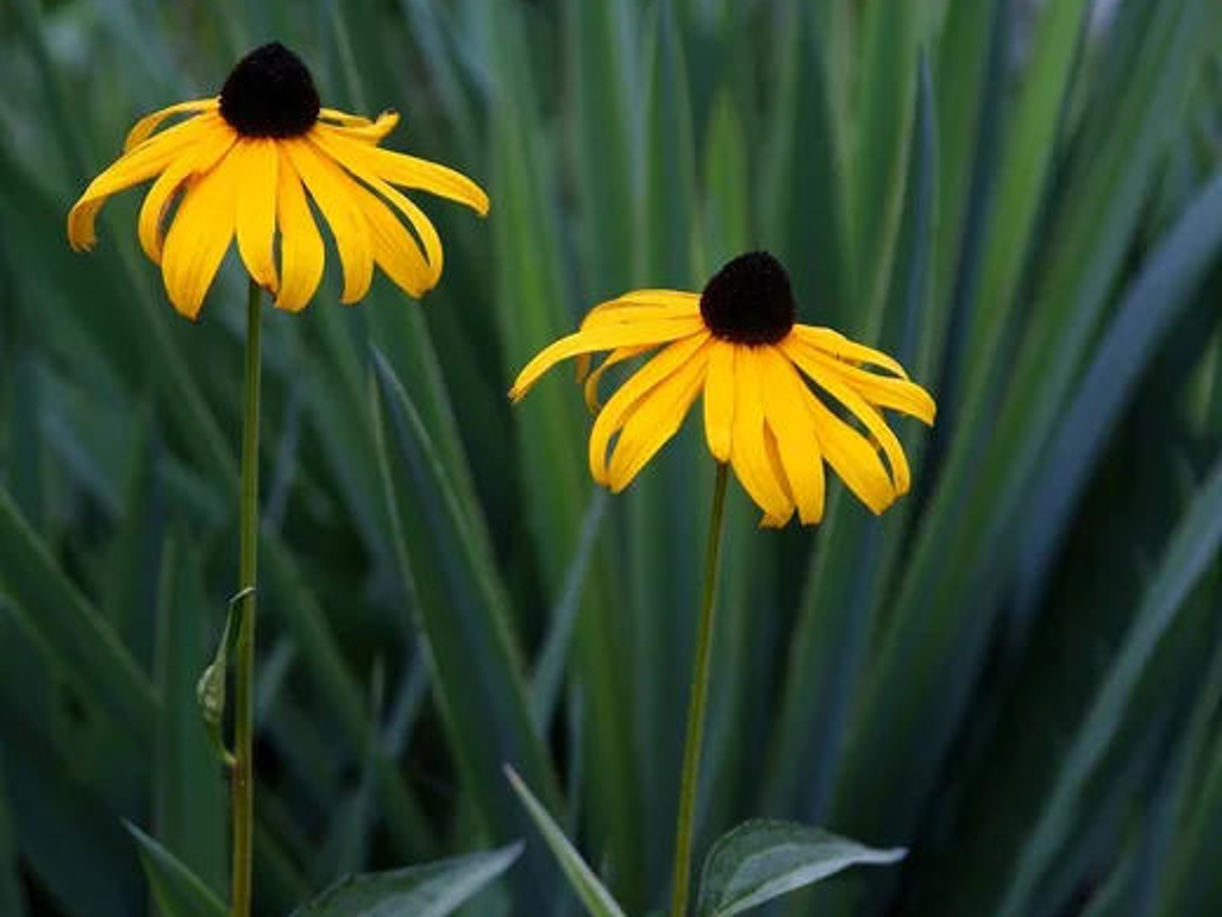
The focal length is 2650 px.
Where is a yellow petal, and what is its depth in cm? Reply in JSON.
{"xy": [602, 346], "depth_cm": 46.2}
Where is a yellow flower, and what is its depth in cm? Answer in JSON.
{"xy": [741, 389], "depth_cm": 46.1}
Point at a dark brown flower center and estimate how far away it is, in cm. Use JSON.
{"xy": [271, 95], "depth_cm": 48.5}
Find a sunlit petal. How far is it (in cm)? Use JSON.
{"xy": [755, 443], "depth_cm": 44.9}
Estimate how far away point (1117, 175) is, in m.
0.716
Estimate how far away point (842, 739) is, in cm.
68.7
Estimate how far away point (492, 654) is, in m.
0.618
